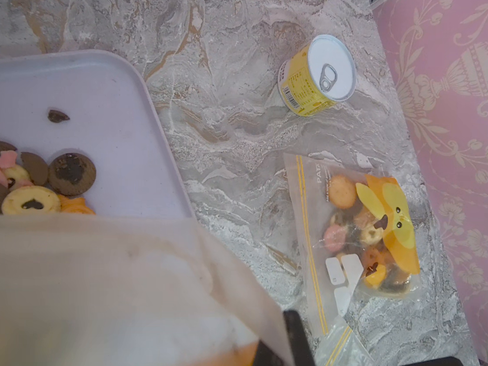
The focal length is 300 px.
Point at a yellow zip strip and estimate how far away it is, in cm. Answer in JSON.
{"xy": [303, 191], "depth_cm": 34.3}
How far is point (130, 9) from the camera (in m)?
0.282
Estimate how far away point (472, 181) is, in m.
0.532
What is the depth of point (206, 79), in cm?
31.6
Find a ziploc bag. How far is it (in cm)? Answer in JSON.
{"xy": [350, 207], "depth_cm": 36.8}
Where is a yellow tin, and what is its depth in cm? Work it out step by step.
Position in the image: (318, 79)
Opposite edges: (279, 91), (352, 58)
Size in the image = √((352 - 279)² + (91 - 58)²) = 80 px
Real size ≈ 9.5 cm
Distance from the camera = focal length · real size / size in the image = 300 · 9.5 / 80 = 35.6 cm
